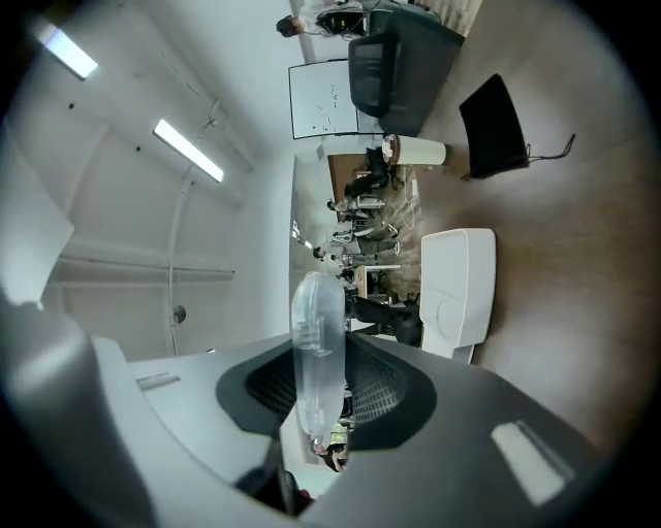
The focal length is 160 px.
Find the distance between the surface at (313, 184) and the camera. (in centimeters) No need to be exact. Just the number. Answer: 462
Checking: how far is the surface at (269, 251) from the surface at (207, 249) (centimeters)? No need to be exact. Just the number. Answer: 114
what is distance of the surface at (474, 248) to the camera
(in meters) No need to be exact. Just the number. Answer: 0.23
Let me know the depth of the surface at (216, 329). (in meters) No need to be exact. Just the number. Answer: 2.43
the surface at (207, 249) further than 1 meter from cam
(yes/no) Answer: Yes
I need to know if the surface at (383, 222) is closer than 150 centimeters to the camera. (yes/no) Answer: No
